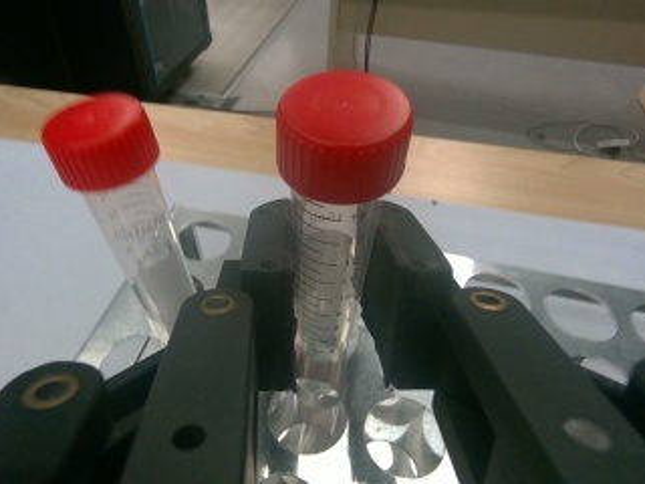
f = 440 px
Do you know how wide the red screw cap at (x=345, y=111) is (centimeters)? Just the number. 1.7
